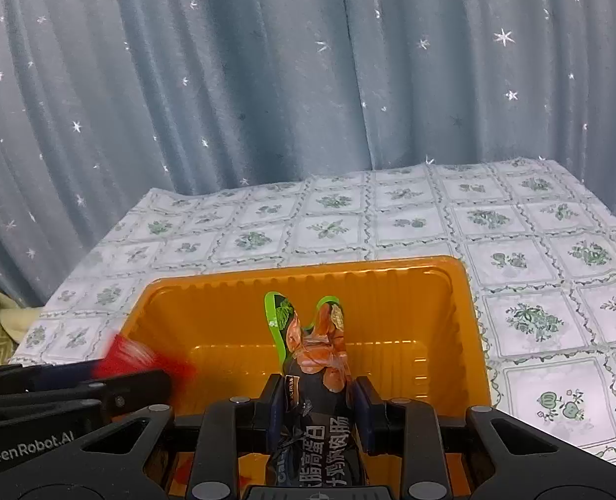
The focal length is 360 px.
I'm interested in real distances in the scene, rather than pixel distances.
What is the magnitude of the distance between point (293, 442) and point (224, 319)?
0.21m

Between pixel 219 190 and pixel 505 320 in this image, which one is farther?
pixel 219 190

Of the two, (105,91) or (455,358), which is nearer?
(455,358)

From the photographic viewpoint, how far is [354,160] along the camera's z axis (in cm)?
61.3

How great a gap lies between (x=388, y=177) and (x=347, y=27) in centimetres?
25.2

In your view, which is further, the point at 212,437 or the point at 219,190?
the point at 219,190

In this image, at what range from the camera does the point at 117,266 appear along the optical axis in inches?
20.32

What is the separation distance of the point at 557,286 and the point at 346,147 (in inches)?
15.97

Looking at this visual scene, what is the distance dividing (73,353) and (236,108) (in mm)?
499

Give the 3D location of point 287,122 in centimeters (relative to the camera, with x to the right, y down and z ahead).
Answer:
(-3.7, -22.5, 62.1)

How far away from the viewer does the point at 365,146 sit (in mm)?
603

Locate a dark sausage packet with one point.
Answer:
(315, 399)

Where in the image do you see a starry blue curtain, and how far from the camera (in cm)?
[270, 78], 61.8 cm

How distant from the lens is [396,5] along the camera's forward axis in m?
0.49

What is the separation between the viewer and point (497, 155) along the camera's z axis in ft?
1.89

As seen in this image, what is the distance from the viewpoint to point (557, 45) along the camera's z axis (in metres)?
0.44

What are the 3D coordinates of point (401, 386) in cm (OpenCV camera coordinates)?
(7.0, 10.0, 25.4)

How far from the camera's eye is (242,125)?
2.197ft

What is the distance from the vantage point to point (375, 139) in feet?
1.97
